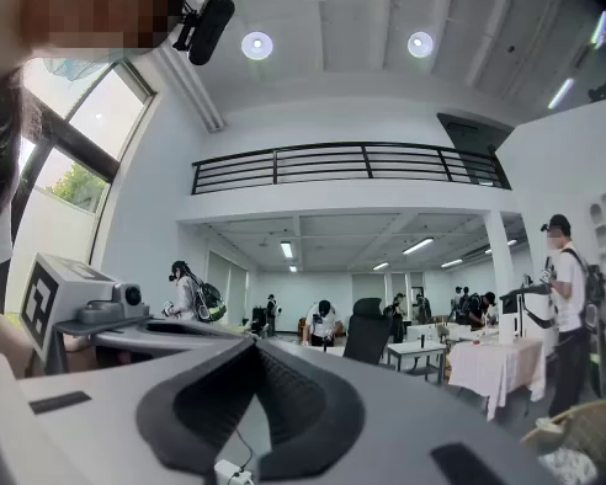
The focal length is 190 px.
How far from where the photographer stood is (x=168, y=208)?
241.6 cm

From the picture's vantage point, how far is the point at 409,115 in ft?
10.875

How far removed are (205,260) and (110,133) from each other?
283.9 centimetres

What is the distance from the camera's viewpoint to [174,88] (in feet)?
7.562

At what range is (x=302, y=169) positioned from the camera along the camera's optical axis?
304.0cm

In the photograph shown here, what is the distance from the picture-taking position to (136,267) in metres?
1.754

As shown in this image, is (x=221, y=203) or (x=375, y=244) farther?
(x=375, y=244)

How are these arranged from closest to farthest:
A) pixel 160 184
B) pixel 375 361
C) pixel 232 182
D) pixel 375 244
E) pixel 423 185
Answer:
1. pixel 375 361
2. pixel 160 184
3. pixel 423 185
4. pixel 232 182
5. pixel 375 244

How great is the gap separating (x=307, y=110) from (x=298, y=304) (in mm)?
5056

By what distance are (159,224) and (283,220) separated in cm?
211.6

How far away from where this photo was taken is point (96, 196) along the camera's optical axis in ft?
4.715

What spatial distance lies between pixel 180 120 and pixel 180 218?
188.8 cm

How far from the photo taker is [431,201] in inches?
99.83

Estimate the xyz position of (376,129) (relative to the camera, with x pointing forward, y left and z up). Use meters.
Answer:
(3.239, -1.441, 2.097)

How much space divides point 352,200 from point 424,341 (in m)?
2.066

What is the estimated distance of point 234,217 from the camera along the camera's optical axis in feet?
8.856

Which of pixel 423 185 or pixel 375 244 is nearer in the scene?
pixel 423 185

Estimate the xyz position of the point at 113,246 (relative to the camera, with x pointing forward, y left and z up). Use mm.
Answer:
(1441, 2112, -22)

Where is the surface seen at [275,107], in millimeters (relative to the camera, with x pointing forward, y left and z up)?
(3465, 470, 2866)

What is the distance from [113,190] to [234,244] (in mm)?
3303

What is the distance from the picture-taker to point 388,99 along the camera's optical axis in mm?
3427

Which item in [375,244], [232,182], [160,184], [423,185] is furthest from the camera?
[375,244]

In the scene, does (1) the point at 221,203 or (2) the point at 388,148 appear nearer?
(1) the point at 221,203
